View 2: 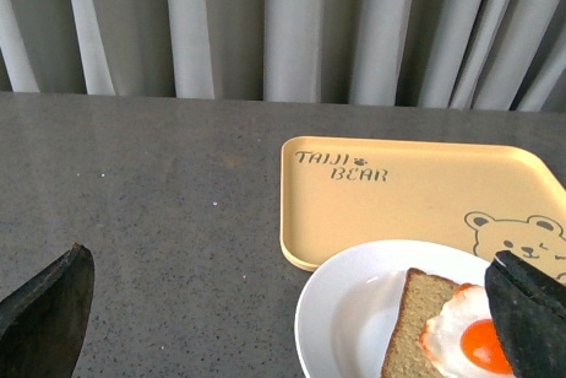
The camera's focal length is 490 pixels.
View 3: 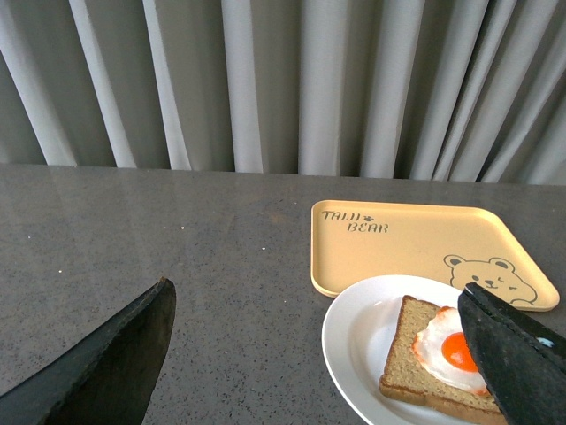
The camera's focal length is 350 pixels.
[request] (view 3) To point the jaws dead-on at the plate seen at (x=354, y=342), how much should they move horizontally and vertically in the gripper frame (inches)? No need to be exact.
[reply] I'd say 3 inches to the right and 9 inches down.
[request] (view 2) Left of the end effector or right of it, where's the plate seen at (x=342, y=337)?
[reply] Right.
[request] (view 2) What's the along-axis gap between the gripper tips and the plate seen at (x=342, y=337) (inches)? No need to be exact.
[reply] 7 inches from the fingertips.
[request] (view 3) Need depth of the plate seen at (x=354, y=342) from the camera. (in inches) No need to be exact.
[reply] That's 14 inches.
